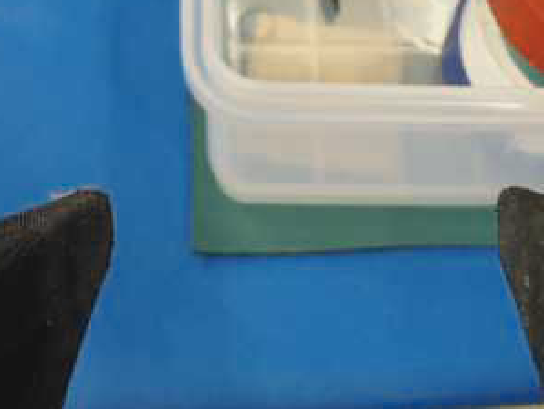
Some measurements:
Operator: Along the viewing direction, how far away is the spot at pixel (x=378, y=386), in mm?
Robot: 336 mm.
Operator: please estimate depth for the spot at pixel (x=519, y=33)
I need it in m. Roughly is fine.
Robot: 0.31 m.
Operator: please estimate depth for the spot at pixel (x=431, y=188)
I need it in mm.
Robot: 351 mm.
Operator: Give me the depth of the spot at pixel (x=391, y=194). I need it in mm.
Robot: 354 mm.
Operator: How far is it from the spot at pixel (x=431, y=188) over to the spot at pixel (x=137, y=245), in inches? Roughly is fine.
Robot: 3 in.
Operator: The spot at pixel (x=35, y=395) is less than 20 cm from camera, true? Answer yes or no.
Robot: Yes.
